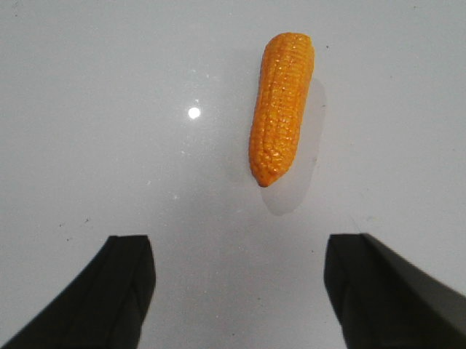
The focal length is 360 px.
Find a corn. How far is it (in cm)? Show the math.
Pixel: (287, 67)
Edge pixels: (268, 186), (292, 33)
Size in the image = √((292 - 268)² + (186 - 33)²) = 155 px
Real size ≈ 13.0 cm
Distance = focal length × real size / size in the image = 360 × 13.0 / 155 = 30.2 cm
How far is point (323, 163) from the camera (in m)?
0.300
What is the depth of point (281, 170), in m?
0.275
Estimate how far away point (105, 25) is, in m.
0.389
